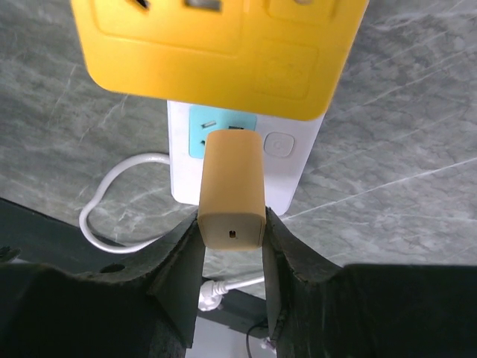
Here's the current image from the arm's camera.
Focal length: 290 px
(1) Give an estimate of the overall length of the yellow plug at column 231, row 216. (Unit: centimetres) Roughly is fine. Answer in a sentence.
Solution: The maximum extent of the yellow plug at column 231, row 216 is roughly 5 centimetres.
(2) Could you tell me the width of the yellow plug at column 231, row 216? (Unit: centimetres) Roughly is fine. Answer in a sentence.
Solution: In reality, the yellow plug at column 231, row 216 is 3 centimetres wide.
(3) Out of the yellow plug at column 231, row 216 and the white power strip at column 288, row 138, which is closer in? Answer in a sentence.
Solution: Of the white power strip at column 288, row 138 and the yellow plug at column 231, row 216, the one nearer the lens is the yellow plug.
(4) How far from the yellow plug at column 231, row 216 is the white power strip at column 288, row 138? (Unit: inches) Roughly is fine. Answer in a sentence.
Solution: The real-world distance between the white power strip at column 288, row 138 and the yellow plug at column 231, row 216 is approximately 2 inches.
